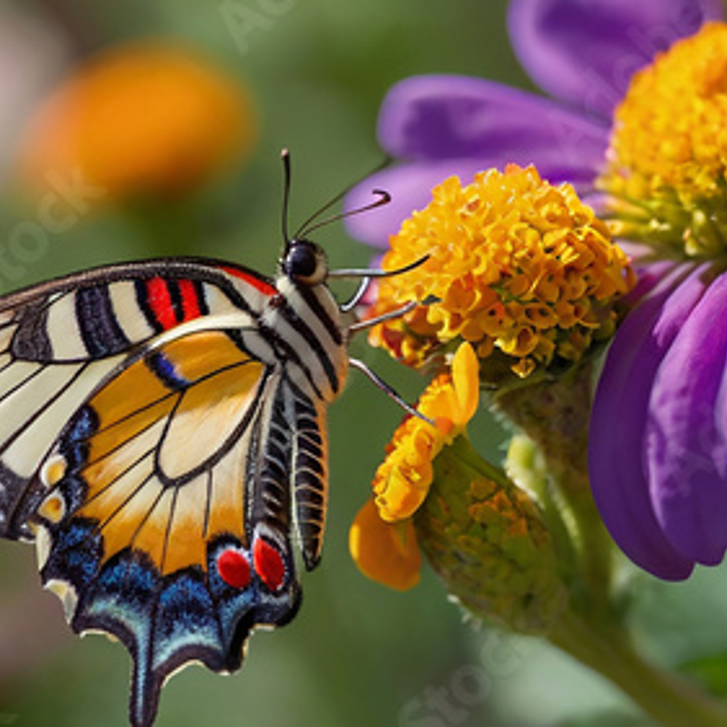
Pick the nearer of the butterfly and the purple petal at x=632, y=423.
The purple petal is closer.

